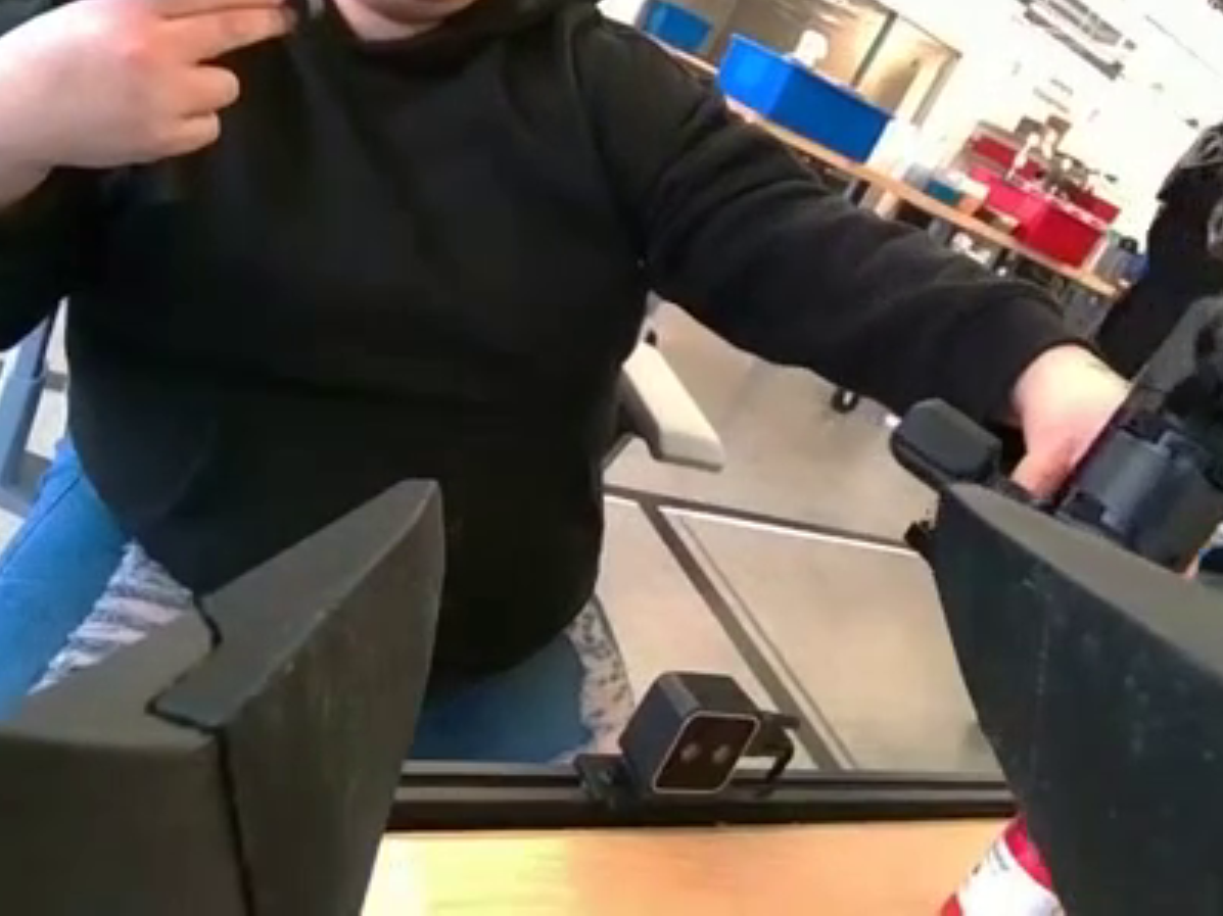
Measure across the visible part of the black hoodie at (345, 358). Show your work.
Physical size: about 42.5 cm
Edge pixels: (175, 570), (616, 25)
Size in the image = sqrt((616 - 175)^2 + (570 - 25)^2) = 701 px
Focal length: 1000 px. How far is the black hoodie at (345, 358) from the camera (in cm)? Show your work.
Distance = focal length * physical size / size in the image = 1000 * 42.5 / 701 = 60.6 cm
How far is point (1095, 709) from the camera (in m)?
0.078
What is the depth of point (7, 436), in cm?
91.9
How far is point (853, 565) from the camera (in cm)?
301.1
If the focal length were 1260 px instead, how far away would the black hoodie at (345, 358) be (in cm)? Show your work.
Distance = focal length * physical size / size in the image = 1260 * 42.5 / 701 = 76.4 cm
